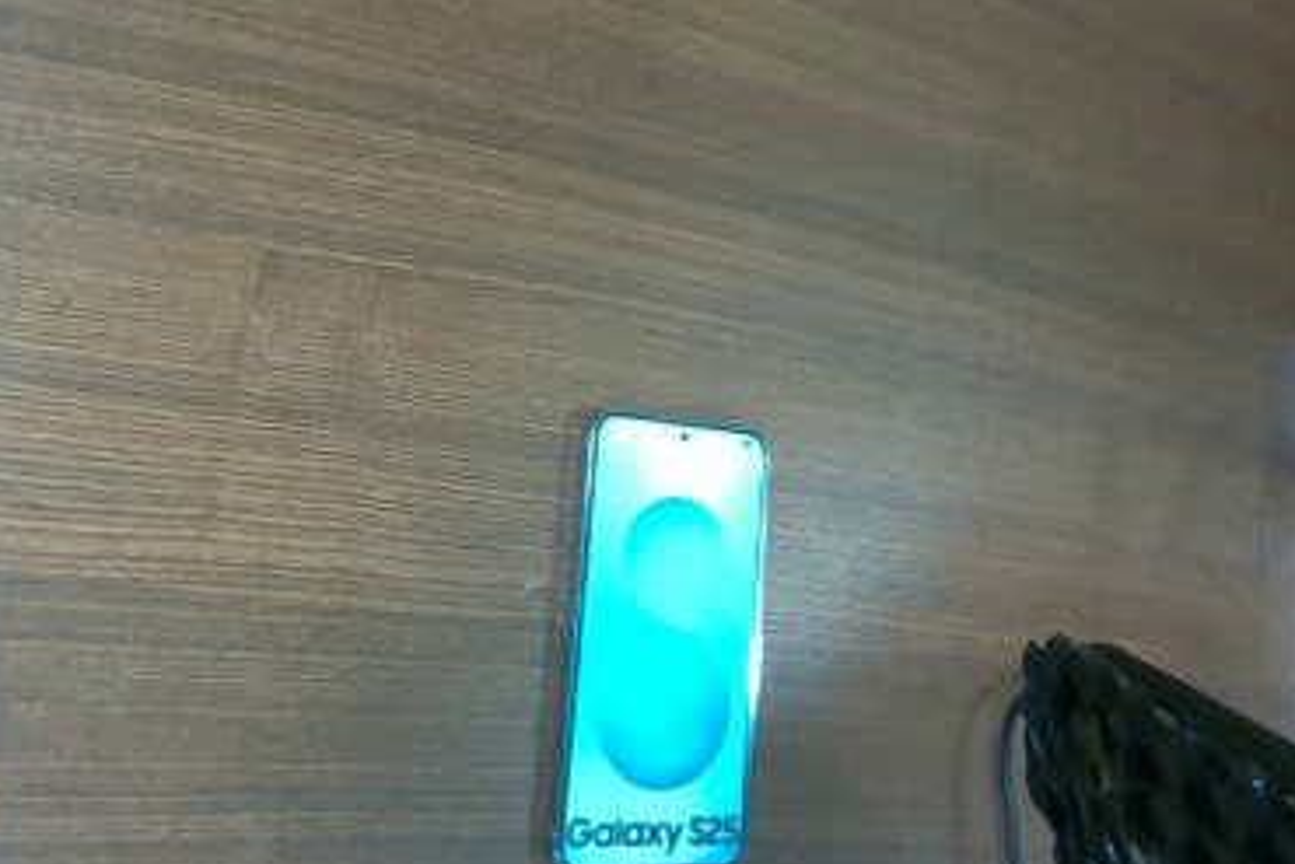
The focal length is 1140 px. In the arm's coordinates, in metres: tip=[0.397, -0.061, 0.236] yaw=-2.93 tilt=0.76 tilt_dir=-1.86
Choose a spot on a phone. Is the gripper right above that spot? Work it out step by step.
Phone: at (652, 809)
Spot straight below the gripper: (151, 559)
Gap right in the picture ≈ 0.161 m
Gap up in the picture ≈ -0.080 m
Picture right, in the arm's axes = (cos(yaw), sin(yaw)) = (cos(-2.93), sin(-2.93)) = (-0.978, -0.210)
Picture up, in the arm's axes = (-sin(yaw), cos(yaw)) = (0.210, -0.978)
Move = gap right × picture right + gap up × picture up = 0.161 × (-0.978, -0.210) + (-0.080) × (0.210, -0.978) = (-0.174, 0.044) m
New position = tip + move = (0.397, -0.061) + (-0.174, 0.044) = (0.223, -0.017) m
Length of the move = √((-0.174)² + 0.044²) = 0.179 m
Lined up (within 0.02 m)? 0.179 ≥ 0.02, so no
